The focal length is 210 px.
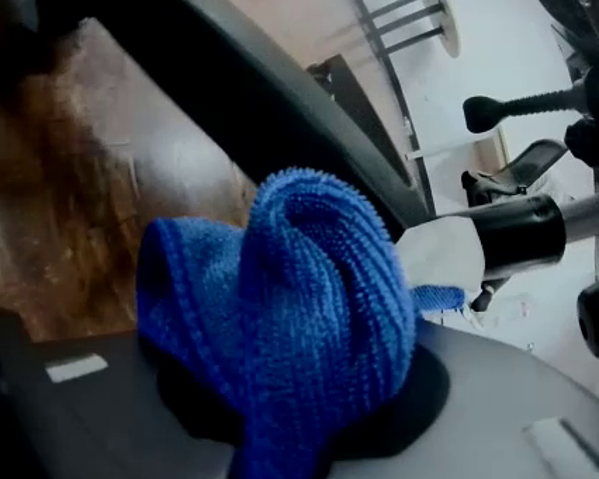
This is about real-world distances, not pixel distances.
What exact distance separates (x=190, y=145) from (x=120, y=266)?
0.398ft

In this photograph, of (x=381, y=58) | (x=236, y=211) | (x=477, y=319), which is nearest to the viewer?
(x=236, y=211)

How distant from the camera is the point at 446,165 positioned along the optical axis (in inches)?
76.67

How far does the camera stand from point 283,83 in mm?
65

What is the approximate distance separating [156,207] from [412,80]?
265.4 centimetres

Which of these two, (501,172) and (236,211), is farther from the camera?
(501,172)

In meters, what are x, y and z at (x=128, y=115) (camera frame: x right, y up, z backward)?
(-0.143, 0.094, -0.129)

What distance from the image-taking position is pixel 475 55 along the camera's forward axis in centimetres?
125.2

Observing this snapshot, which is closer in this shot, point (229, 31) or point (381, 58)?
point (229, 31)

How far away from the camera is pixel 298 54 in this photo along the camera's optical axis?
0.351 meters

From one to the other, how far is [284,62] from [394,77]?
261.8 cm

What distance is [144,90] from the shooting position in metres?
0.135

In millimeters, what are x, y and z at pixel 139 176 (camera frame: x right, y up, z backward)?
(-127, 45, -142)

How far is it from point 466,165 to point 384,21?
5.869 feet

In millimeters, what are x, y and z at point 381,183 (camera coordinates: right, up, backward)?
(41, 27, -98)

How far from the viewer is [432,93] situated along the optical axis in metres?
1.696

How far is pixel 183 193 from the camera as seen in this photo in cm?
17.2

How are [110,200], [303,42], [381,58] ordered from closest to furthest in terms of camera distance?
[110,200]
[303,42]
[381,58]

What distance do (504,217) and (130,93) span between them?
0.299 meters

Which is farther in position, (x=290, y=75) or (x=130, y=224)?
(x=130, y=224)

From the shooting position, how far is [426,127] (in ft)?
6.296

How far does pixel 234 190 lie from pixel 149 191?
8.6 centimetres

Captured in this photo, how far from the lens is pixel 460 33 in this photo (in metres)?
0.964
